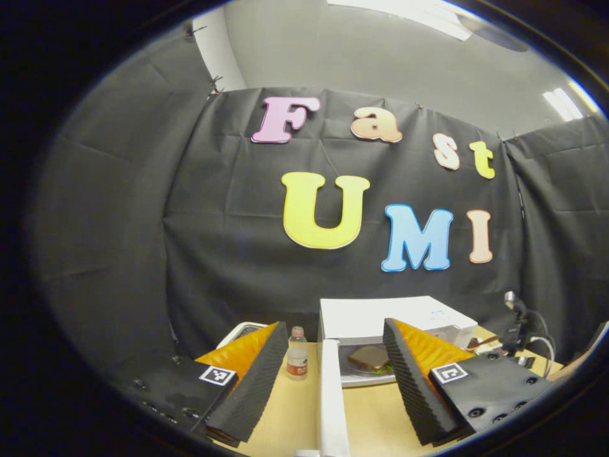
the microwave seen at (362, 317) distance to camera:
48 cm
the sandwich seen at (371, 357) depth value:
49 cm
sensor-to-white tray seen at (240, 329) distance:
51 cm
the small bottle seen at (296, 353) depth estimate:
45 cm
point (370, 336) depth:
37 cm
